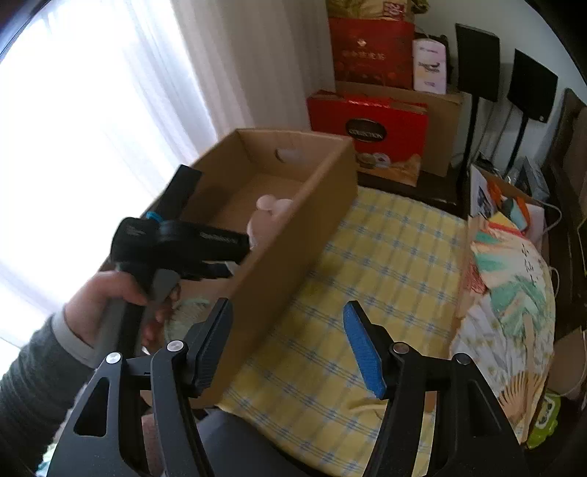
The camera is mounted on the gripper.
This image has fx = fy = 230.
Query: Point column 421, row 315 is how far from the camera? Answer in a sentence.
Result: The distance from the camera to point column 421, row 315 is 231 mm.
Query: Tell me if point column 172, row 194 is farther away than point column 207, row 88.
Result: no
Query: How far into the scene is point column 229, row 126, counting from the camera? Answer in a sentence.
Result: From the lens, point column 229, row 126 is about 372 mm away.
